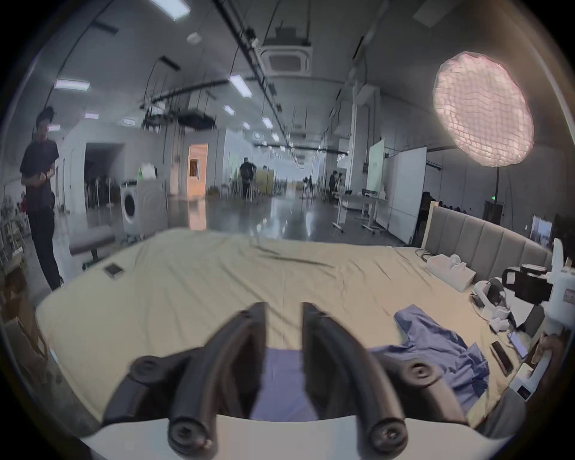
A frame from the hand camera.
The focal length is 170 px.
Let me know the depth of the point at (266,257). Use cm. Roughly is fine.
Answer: About 80 centimeters from the camera.
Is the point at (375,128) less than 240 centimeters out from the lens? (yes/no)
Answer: no
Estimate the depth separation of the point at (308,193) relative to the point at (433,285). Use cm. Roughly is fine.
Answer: It's 612 centimeters farther away.
